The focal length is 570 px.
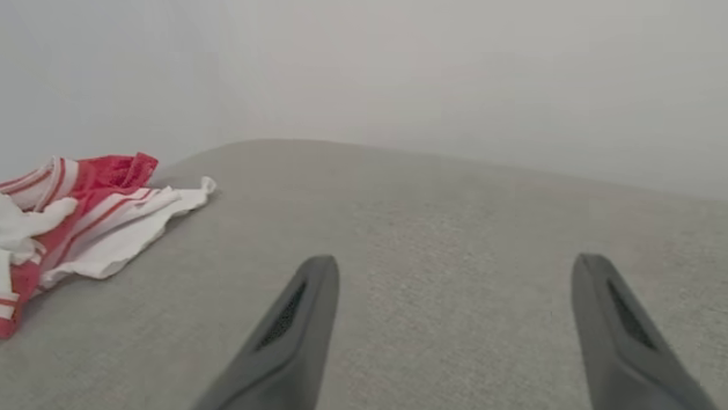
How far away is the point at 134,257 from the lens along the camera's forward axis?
0.44 m

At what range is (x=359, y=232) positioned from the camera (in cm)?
39.2

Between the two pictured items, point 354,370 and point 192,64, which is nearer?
point 354,370

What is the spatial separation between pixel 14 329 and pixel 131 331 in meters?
0.10

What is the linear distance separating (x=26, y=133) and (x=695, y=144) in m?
0.94

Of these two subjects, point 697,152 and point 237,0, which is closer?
point 697,152

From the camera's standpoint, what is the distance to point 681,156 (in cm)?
49.6

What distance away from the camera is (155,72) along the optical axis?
104.4 cm

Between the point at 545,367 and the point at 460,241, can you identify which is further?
the point at 460,241

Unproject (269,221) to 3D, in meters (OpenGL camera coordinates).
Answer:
(-0.069, -0.012, -0.438)

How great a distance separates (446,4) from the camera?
1.910 ft

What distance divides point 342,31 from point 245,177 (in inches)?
10.35

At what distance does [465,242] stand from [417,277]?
0.138 feet

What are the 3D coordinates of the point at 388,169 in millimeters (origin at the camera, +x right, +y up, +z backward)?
(21, 29, -478)

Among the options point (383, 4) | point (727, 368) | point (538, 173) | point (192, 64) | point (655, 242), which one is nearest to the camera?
point (727, 368)

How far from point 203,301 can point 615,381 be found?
31.5 centimetres

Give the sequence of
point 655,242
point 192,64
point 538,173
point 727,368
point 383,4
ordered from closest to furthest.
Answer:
point 727,368
point 655,242
point 538,173
point 383,4
point 192,64

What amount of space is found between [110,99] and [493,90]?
0.70 metres

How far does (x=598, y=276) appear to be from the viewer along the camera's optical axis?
9.5cm

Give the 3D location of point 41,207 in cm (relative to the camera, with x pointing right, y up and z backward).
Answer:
(-24.7, -0.2, -47.7)

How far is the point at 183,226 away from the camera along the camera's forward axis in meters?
0.47

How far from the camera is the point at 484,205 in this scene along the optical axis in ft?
1.28

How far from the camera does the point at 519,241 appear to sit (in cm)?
33.9
